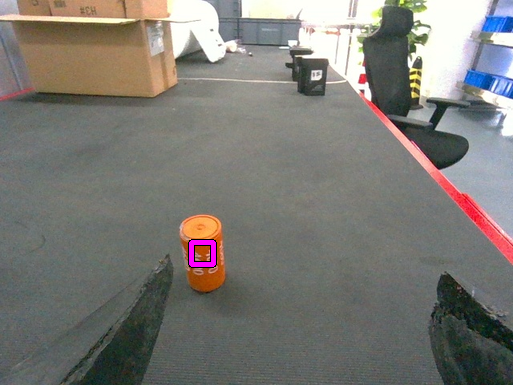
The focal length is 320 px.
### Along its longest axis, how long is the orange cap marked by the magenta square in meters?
0.090 m

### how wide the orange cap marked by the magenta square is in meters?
0.045 m

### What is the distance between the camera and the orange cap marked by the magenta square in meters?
0.342 m

